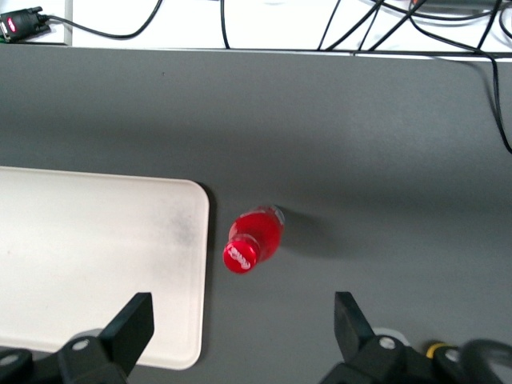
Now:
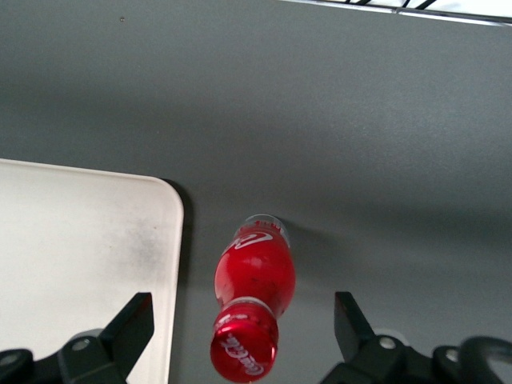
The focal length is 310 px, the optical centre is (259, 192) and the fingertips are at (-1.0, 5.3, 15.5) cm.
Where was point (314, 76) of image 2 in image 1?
[297, 103]
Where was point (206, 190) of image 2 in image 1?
[225, 188]
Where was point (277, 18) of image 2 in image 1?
[268, 65]
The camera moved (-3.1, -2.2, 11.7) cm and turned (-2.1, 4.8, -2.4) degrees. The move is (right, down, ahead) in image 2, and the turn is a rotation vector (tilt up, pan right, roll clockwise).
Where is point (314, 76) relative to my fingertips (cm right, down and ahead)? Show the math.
Match in image 1: (297, 103)
Lens distortion: small
Corrected for the turn = (297, 103) rotated by (2.1, -4.8, 2.4) degrees = (275, 92)
Disparity in x = 275 - 314 = -39 px
Pixels from centre = 275 - 259 = 16 px
Depth = (focal length * move right - pixels from centre * move ahead) / disparity = (310 * (-3.1) - 16 * 11.7) / (-39) = (-961 - 187.2) / (-39) = -1148.2 / (-39) = 29.4 cm
Right of the camera = (x - centre x) * depth / focal length = (314 - 259) * 29.4 / 310 = 5.2 cm
Down from the camera = (y - centre y) * depth / focal length = (76 - 192) * 29.4 / 310 = -11.0 cm
From the fingertips = (right, down, depth) - fingertips = (5.2, -11.0, 29.4) - (-1.0, 5.3, 15.5) = (6.2, -16.3, 13.9) cm
Would the fingertips close on that exact spot? no
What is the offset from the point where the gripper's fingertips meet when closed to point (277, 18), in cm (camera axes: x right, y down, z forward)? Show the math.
Match in image 1: (268, 65)
Lens distortion: small
Corrected for the turn = (268, 65) rotated by (2.1, -4.8, 2.4) degrees = (248, 51)
Disparity in y = 51 - 18 = 33 px
Pixels from centre = 51 - 192 = -141 px
Depth = (focal length * move down - pixels from centre * move ahead) / disparity = (310 * (-2.2) - (-141) * 11.7) / 33 = (-682 - (-1649.7)) / 33 = 967.7 / 33 = 29.3 cm
Right of the camera: about 1.7 cm
Down from the camera: about -16.7 cm
From the fingertips = (right, down, depth) - fingertips = (1.7, -16.7, 29.3) - (-1.0, 5.3, 15.5) = (2.7, -22.0, 13.8) cm
Would the fingertips close on that exact spot? no
